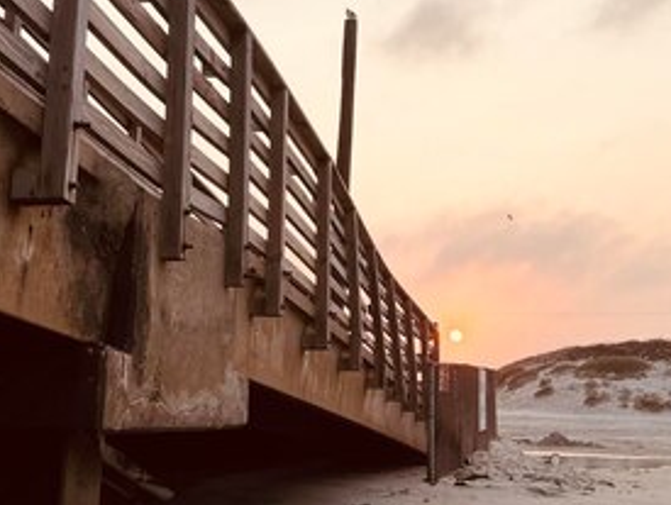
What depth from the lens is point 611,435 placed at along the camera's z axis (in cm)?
3805

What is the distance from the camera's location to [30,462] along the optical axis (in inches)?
204

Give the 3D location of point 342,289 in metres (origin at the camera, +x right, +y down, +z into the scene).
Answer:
(0.07, 0.36, 10.71)

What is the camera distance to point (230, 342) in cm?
704

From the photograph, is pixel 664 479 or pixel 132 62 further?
pixel 664 479

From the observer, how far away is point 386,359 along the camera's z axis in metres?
12.7

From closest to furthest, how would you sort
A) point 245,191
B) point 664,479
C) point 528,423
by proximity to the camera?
point 245,191, point 664,479, point 528,423

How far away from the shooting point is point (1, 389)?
16.8 ft

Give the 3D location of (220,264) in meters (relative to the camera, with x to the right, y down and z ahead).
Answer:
(-0.73, 0.08, 6.83)

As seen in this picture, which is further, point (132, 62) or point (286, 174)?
point (286, 174)

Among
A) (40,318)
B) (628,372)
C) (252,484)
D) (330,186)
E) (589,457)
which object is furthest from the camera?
(628,372)

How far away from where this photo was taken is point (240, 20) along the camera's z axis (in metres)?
6.84

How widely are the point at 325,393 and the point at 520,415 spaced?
42.2m

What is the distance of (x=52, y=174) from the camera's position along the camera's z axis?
14.1ft

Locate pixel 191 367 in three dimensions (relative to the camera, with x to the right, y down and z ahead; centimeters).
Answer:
(-84, 67, 629)

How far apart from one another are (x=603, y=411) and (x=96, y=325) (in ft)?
177

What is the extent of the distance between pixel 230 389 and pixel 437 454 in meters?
8.61

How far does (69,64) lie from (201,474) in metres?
10.5

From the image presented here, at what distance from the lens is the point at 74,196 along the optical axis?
450cm

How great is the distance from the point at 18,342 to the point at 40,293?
70 centimetres

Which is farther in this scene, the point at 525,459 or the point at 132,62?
the point at 525,459

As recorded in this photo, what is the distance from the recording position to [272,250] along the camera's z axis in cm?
759

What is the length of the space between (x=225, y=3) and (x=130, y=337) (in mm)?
2313
